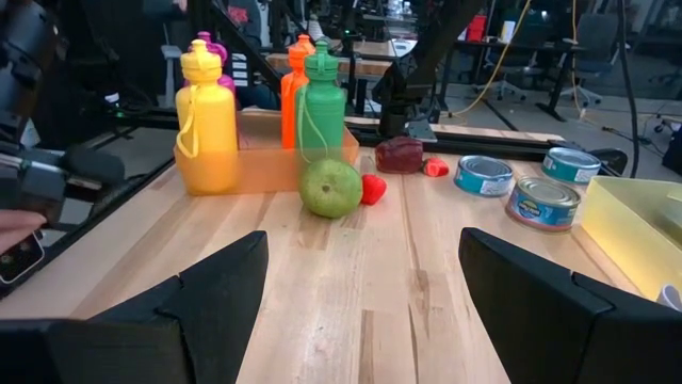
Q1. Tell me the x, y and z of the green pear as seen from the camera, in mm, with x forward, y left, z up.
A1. 414, 10, 7

